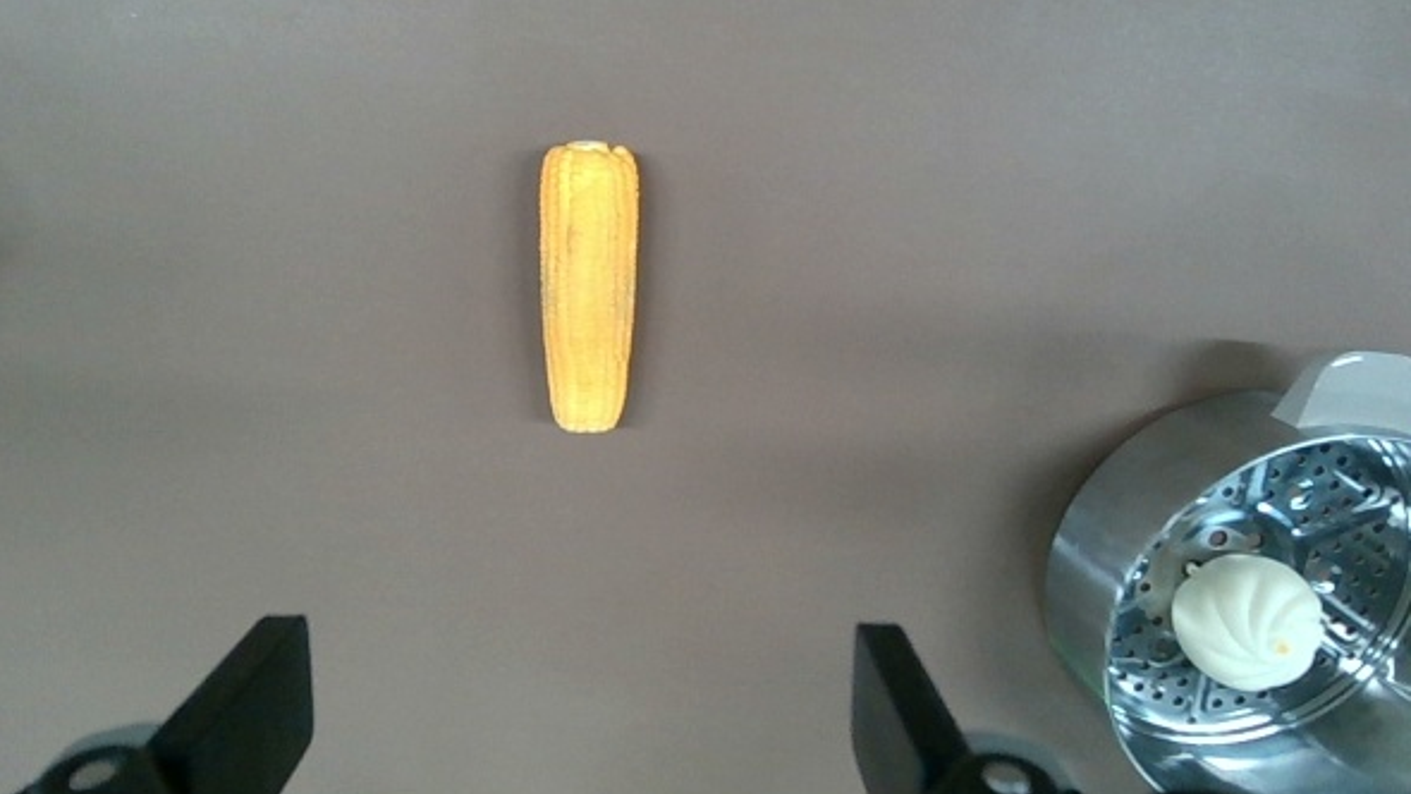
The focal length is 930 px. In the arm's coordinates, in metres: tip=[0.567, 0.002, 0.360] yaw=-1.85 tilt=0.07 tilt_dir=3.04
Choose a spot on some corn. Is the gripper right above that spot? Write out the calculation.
Corn: at (589, 182)
Going straight down, the gripper lands at: (616, 307)
Gap right in the picture ≈ -0.012 m
Gap up in the picture ≈ 0.064 m
Picture right, in the arm's axes = (cos(yaw), sin(yaw)) = (cos(-1.85), sin(-1.85)) = (-0.276, -0.961)
Picture up, in the arm's axes = (-sin(yaw), cos(yaw)) = (0.961, -0.276)
Move = gap right × picture right + gap up × picture up = -0.012 × (-0.276, -0.961) + 0.064 × (0.961, -0.276) = (0.065, -0.006) m
New position = tip + move = (0.567, 0.002) + (0.065, -0.006) = (0.632, -0.004) m
Distance to move = √(0.065² + (-0.006)²) = 0.065 m
Lined up (within 0.02 m)? 0.065 ≥ 0.02, so no
